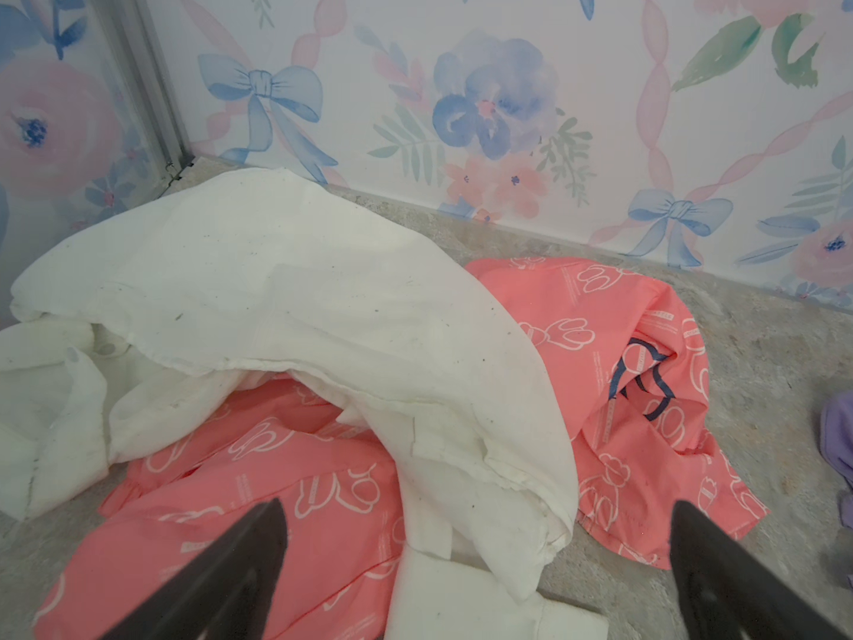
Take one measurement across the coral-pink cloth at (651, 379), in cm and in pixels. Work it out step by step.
Actual span ≈ 12.7 cm
Edge pixels: (564, 418), (706, 356)
Span in the image = √((706 − 564)² + (418 − 356)²) = 155 px
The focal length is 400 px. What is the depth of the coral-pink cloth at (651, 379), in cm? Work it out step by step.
Distance from the camera = focal length × actual span ÷ span in the image = 400 × 12.7 ÷ 155 = 32.8 cm
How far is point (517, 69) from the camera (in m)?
0.450
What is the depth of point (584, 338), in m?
0.328
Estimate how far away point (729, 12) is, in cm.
40.2
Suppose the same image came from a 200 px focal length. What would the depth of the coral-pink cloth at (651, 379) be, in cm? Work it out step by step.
Distance from the camera = focal length × actual span ÷ span in the image = 200 × 12.7 ÷ 155 = 16.4 cm
